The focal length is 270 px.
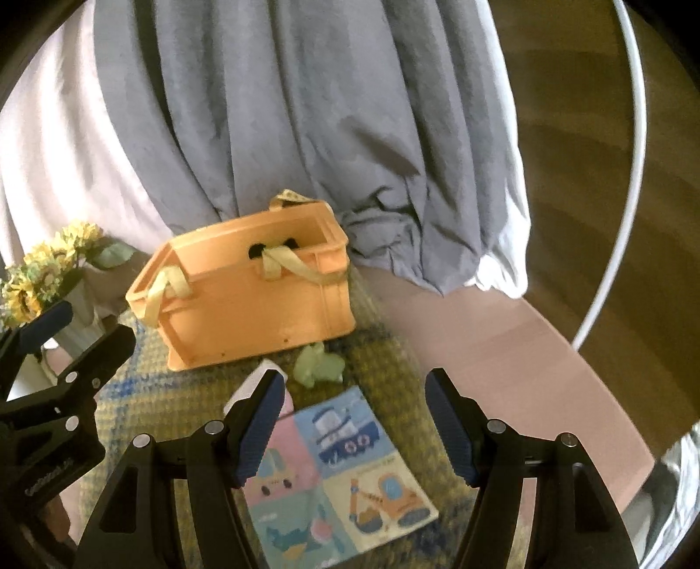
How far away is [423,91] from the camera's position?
0.918 feet

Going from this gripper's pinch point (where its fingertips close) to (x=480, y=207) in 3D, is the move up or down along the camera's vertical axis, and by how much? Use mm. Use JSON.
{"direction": "up", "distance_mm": 179}

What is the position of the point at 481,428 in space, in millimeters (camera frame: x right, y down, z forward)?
(40, 40, 71)

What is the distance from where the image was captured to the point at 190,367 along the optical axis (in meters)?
0.324

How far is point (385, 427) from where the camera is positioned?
26.2cm

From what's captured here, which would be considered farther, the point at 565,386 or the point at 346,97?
the point at 346,97

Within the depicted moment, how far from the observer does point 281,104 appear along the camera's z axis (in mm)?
325

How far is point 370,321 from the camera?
1.309 ft

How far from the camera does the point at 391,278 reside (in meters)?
0.500

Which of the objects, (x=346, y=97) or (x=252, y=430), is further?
(x=346, y=97)

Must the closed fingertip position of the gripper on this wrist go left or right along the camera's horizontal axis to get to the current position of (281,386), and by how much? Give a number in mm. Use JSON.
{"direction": "left", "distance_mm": 32}

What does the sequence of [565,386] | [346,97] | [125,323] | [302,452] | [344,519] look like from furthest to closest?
1. [125,323]
2. [346,97]
3. [565,386]
4. [302,452]
5. [344,519]

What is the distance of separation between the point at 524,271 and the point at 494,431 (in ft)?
1.388

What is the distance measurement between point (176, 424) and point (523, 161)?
2.078ft

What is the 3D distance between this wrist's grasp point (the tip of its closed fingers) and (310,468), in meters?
0.167

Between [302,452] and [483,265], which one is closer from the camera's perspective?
[302,452]

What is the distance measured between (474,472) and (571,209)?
392 millimetres

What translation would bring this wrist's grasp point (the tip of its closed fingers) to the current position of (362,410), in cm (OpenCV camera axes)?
(0.9, 7.8, 13.7)

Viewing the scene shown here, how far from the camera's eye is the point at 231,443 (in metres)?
0.067

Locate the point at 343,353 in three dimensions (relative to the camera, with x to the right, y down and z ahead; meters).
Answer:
(-0.013, 0.069, 0.351)

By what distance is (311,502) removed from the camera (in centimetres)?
19.5

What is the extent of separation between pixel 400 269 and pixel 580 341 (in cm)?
34.7

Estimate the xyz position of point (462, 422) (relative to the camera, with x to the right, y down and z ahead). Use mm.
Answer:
(35, 39, 75)

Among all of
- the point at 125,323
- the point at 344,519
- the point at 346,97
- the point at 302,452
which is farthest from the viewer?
the point at 125,323

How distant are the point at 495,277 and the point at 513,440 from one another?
44.2cm

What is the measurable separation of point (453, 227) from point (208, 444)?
40.8 centimetres

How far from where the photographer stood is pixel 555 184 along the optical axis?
0.287 metres
